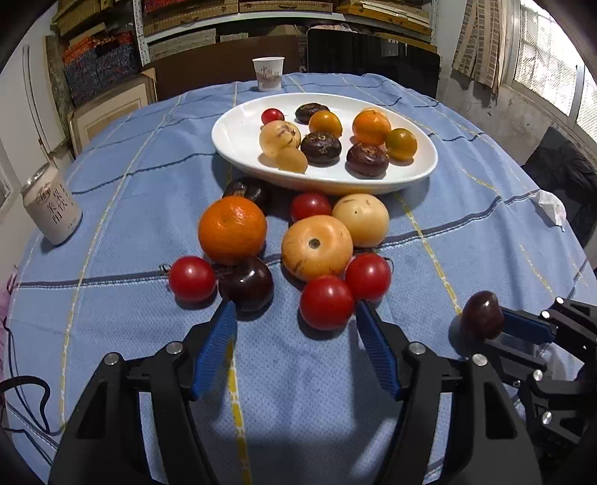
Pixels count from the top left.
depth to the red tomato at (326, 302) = 11 cm
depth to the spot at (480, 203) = 20 cm
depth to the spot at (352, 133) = 27 cm
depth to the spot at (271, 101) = 29 cm
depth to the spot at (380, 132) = 22 cm
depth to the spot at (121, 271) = 15 cm
